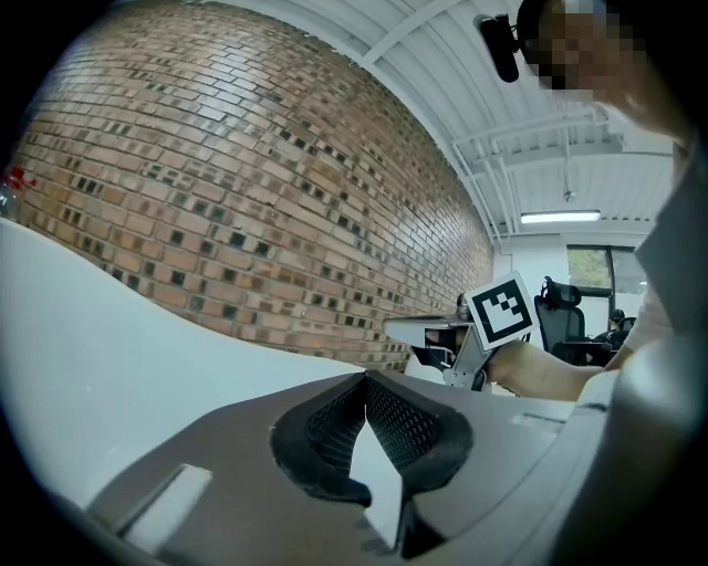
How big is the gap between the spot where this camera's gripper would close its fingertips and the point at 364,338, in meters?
0.746

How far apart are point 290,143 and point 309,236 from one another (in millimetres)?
410

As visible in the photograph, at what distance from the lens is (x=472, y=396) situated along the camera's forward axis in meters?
0.063

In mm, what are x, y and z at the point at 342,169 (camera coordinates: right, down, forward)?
(-68, -533, 691)

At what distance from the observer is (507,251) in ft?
8.110

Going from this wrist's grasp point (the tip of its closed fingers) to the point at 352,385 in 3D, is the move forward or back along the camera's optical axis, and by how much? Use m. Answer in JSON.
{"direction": "back", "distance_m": 0.021}

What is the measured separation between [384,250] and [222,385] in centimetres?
89.3

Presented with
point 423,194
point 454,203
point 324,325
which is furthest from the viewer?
point 454,203

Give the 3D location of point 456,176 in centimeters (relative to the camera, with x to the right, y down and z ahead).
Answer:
(111.4, -120.3, 152.1)

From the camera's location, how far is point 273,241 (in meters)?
0.551

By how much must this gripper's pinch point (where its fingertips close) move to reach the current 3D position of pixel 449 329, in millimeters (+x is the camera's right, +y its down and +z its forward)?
(102, 3, 70)

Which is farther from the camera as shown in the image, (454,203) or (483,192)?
(483,192)

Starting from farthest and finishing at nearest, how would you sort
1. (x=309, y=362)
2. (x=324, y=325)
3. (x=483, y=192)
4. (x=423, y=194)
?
1. (x=483, y=192)
2. (x=423, y=194)
3. (x=324, y=325)
4. (x=309, y=362)

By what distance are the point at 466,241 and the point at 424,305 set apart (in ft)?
3.532

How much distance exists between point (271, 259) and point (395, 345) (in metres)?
0.824

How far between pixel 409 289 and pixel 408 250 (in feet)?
0.792

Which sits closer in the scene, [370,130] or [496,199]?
[370,130]

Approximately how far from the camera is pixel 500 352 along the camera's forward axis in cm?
14.6

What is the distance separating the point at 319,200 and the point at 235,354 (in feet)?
2.121

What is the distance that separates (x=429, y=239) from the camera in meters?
1.141

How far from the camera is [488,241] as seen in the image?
234.6 centimetres

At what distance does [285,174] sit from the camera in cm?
54.9

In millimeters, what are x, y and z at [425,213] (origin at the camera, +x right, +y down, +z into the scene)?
(491, -500, 1101)

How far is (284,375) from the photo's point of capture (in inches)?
20.51

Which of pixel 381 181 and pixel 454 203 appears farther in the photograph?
pixel 454 203

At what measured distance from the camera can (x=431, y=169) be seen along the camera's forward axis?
1.180 metres

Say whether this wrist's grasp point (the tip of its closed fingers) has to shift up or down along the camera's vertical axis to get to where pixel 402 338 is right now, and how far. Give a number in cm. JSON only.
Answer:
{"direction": "down", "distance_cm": 2.3}
